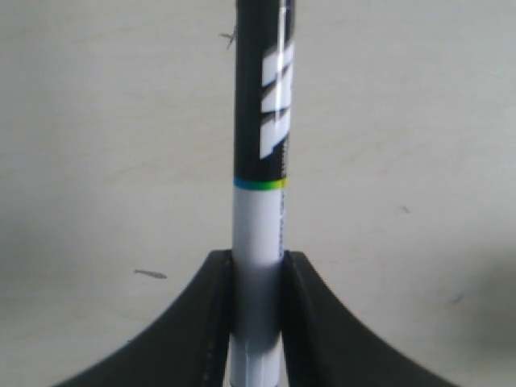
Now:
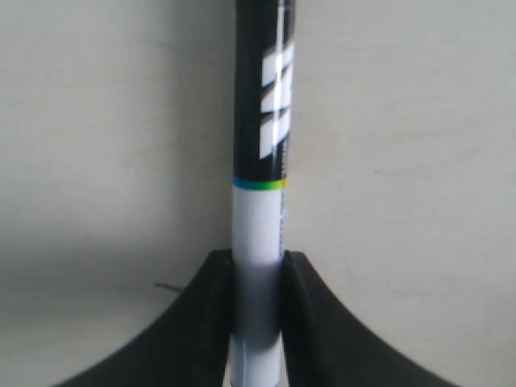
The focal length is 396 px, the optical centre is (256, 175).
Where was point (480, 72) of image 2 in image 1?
[349, 105]
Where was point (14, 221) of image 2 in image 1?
[23, 232]
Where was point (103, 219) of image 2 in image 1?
[92, 226]
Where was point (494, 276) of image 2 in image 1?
[380, 246]
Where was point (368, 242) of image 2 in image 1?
[289, 227]
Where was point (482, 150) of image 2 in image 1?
[358, 156]
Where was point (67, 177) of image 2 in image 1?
[64, 196]
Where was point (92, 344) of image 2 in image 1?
[86, 326]
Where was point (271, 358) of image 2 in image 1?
moved
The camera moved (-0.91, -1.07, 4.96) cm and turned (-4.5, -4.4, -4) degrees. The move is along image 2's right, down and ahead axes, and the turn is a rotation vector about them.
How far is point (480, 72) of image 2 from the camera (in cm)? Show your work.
In image 1: (349, 105)
Lens distortion: small
Corrected for the turn = (349, 105) rotated by (4.5, 4.4, 4) degrees = (390, 79)
Parallax in x = 390 - 480 = -90 px
Pixels from centre = 390 - 256 = 134 px
Depth = (focal length * move right - pixels from centre * move ahead) / parallax = (396 * (-0.91) - 134 * 4.96) / (-90) = (-360.36 - 664.64) / (-90) = -1025 / (-90) = 11.4 cm
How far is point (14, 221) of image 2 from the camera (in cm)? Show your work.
In image 1: (23, 232)
Lens distortion: small
Corrected for the turn = (23, 232) rotated by (4.5, 4.4, 4) degrees = (61, 184)
Parallax in x = 61 - 14 = 47 px
Pixels from centre = 61 - 256 = -195 px
Depth = (focal length * move right - pixels from centre * move ahead) / parallax = (396 * (-0.91) - (-195) * 4.96) / 47 = (-360.36 - (-967.2)) / 47 = 606.84 / 47 = 12.9 cm
